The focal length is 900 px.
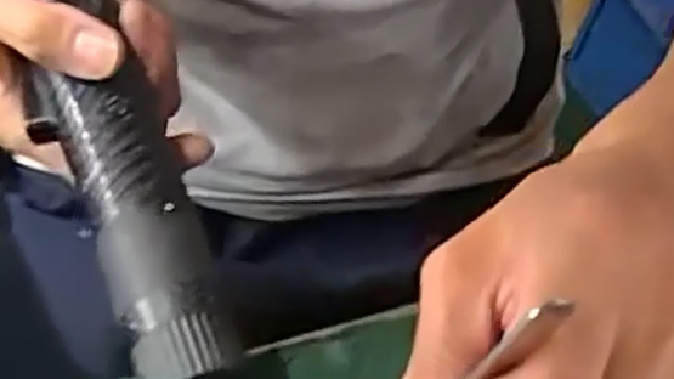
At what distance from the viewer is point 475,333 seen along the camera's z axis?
8.58 inches

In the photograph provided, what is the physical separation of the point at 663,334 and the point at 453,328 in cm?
4.9

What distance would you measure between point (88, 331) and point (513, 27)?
270mm

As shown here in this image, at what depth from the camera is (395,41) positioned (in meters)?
0.455

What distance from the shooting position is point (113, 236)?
0.279 metres

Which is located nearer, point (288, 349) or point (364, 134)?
point (288, 349)

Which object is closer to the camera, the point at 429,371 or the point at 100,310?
the point at 429,371

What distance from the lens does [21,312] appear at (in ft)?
1.588

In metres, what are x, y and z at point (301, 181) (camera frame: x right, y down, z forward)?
(-0.020, -0.004, 0.495)

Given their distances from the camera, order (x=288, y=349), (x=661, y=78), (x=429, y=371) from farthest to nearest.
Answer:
(x=288, y=349) > (x=661, y=78) > (x=429, y=371)

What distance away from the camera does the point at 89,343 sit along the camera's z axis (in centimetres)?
45.2

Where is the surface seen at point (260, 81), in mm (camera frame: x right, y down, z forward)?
(-38, -53, 444)

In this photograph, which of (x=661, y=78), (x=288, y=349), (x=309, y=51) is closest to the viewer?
(x=661, y=78)

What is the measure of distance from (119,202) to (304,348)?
0.081 m

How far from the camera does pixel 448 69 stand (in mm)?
471

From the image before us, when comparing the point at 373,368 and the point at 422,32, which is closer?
the point at 373,368

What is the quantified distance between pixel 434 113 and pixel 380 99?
0.101 feet

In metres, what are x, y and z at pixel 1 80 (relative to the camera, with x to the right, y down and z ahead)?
(-0.124, -0.040, 0.324)

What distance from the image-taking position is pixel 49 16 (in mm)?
293

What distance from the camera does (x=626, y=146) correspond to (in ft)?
0.829

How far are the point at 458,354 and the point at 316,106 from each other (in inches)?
9.85

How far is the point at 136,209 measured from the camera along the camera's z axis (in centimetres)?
28.1

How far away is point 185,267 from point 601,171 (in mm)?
123
